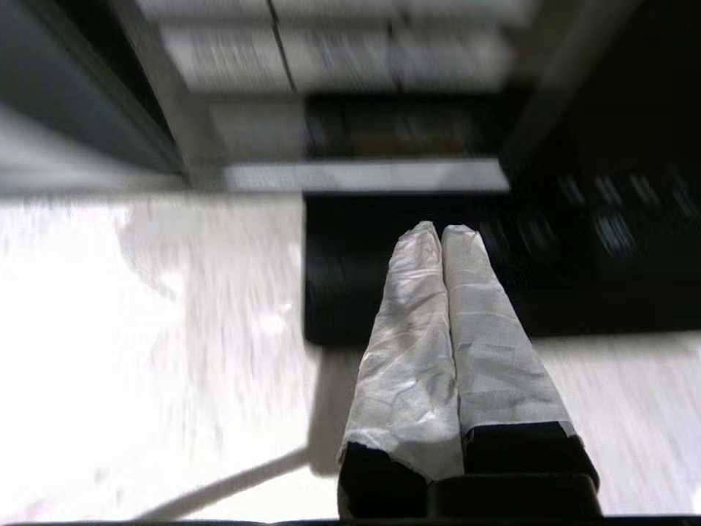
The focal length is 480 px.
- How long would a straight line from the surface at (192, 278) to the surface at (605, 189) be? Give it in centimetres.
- 16.6 cm
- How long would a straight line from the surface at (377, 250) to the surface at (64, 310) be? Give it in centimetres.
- 12.3 cm
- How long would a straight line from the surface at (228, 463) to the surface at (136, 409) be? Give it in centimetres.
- 4.0 cm
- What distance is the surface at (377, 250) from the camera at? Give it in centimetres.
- 16.9 cm
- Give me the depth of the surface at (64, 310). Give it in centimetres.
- 19.2 cm
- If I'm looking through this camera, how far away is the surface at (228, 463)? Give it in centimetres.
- 17.4 cm
